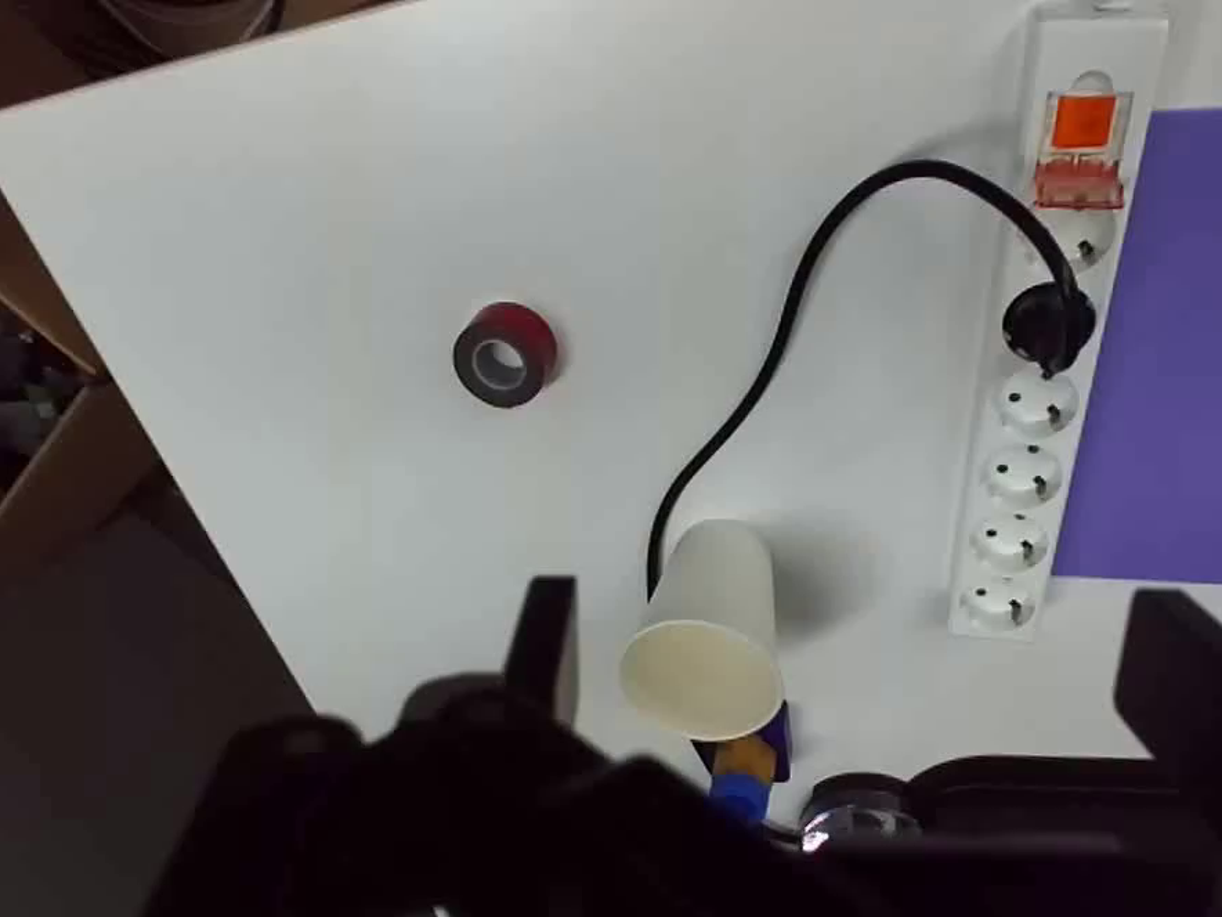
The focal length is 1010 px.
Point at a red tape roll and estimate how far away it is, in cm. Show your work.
Pixel: (506, 356)
Edges: (469, 392), (543, 318)
Apparent size = √((543 - 469)² + (392 - 318)²) = 105 px
Actual size ≈ 5.6 cm
Depth = focal length × actual size / apparent size = 1010 × 5.6 / 105 = 53.9 cm
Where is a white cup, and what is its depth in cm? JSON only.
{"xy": [704, 675], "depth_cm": 54.7}
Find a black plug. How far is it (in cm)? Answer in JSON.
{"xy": [1038, 327], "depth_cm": 45.2}
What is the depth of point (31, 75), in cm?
109.9
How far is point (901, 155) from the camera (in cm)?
47.1
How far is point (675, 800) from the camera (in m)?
0.09
